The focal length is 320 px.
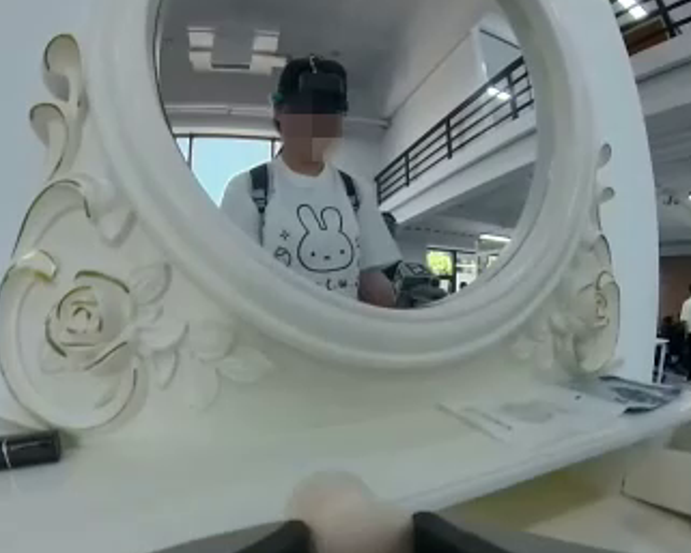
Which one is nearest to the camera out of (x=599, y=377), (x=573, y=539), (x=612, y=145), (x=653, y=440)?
(x=573, y=539)

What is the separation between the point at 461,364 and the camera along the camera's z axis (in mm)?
277

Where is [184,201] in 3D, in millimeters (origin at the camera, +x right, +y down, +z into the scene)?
(-111, -56, 219)

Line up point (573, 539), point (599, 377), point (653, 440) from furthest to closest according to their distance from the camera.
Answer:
1. point (599, 377)
2. point (653, 440)
3. point (573, 539)

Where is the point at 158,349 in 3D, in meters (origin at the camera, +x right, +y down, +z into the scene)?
(-0.134, 0.047, 0.210)

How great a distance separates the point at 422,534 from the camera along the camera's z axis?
74 mm

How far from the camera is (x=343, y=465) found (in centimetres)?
18.1

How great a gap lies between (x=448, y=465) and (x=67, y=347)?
0.873 feet

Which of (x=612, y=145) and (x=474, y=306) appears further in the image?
(x=612, y=145)

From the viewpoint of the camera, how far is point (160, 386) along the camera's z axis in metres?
0.209

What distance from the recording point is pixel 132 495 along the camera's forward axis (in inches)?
5.61

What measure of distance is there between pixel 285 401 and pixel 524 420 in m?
0.197

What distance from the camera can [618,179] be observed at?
0.473m

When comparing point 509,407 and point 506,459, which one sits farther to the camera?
point 509,407

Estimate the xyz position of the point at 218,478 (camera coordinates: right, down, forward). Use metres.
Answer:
(-0.081, 0.121, 0.168)

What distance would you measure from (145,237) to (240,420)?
14.9 cm

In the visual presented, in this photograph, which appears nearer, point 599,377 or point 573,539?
point 573,539

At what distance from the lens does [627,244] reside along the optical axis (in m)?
0.471

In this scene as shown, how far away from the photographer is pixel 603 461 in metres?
0.238

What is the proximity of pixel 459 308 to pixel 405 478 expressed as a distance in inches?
6.45

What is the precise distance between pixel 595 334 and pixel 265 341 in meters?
0.379

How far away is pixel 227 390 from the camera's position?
223 mm

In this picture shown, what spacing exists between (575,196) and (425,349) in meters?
0.265
